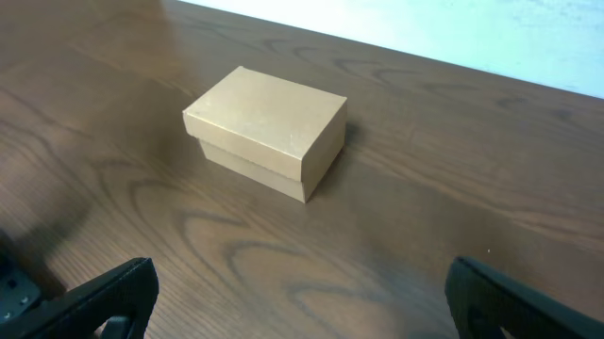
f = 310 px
Operator: how far the spot at pixel (523, 131) from the spot at pixel (384, 270)
Answer in m. Number only.
Robot: 0.357
Operator: How far back from the lens is the spot at pixel (394, 205)? Answer in m. Number only.
Robot: 0.433
Operator: For this image, is the spot at pixel (384, 270) less than 0.6 meters away from the camera? Answer yes or no.
Robot: yes
Operator: what depth is the spot at pixel (63, 121) at
Answer in m. Number only.
Robot: 0.602
Operator: I'd like the distance from the camera to the spot at pixel (523, 131). Answer in m. Number only.
Robot: 0.509
